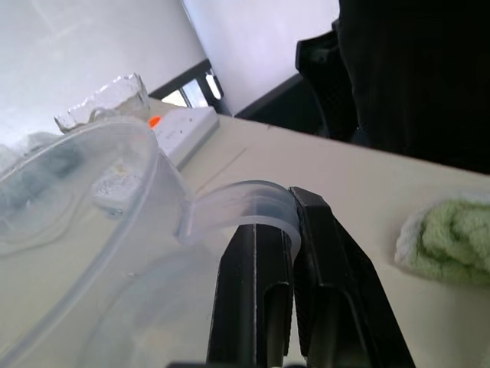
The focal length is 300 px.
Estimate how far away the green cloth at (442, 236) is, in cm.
15.9
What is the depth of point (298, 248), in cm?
7.0
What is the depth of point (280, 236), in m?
0.068
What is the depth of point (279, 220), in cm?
7.1
